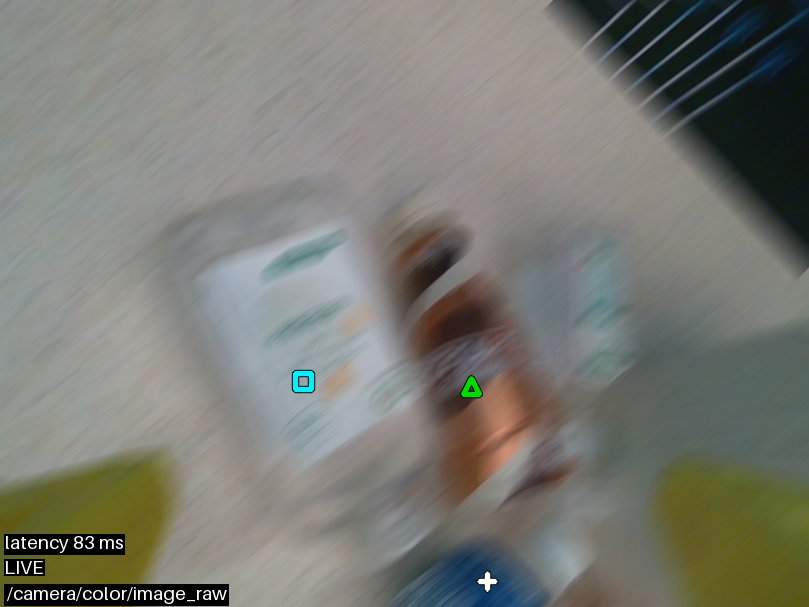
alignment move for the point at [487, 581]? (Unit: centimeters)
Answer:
right 3.3 centimetres; down 12.6 centimetres
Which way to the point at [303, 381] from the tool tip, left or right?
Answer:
left
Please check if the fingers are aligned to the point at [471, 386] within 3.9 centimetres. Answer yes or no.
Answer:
no
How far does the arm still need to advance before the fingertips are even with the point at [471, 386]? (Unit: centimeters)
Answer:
11.9 centimetres
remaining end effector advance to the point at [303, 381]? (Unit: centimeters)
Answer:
9.4 centimetres
